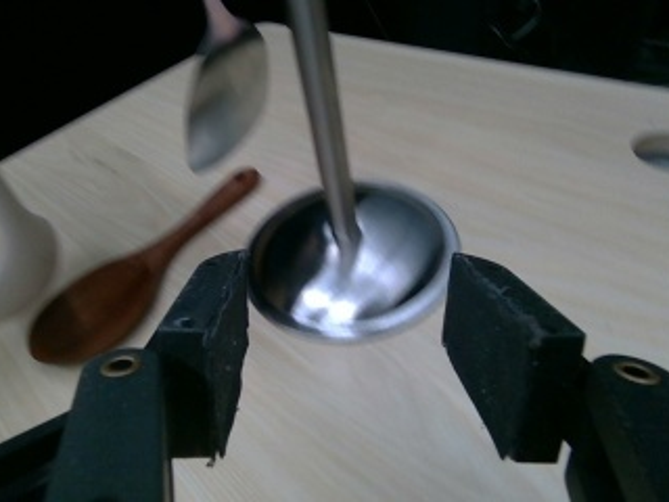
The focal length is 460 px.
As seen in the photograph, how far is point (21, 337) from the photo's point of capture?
0.982 ft

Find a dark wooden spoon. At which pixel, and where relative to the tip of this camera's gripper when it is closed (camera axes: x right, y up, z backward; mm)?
[122,281], offset (-147, -14, -191)

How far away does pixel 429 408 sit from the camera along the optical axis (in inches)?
9.11

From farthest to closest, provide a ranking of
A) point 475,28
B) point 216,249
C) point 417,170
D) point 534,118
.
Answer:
point 475,28 → point 534,118 → point 417,170 → point 216,249

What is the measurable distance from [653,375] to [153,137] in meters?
0.485

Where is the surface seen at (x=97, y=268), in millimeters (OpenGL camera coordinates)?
(-172, -13, -317)

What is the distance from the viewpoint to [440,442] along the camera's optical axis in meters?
0.220

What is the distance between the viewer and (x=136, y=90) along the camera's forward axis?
0.558 metres

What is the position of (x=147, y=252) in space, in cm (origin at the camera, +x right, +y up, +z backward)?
(-13.5, -0.1, -31.9)

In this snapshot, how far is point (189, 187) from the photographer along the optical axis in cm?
39.5

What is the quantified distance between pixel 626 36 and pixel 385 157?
3.994 ft

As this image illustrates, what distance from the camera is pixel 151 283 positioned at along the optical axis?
30.3cm

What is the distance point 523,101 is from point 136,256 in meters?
0.351

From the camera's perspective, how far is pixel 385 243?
0.996ft

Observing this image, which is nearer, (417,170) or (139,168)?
(417,170)

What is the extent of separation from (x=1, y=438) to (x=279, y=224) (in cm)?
21.6

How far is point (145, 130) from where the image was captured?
48.1 centimetres

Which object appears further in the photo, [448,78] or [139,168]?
[448,78]
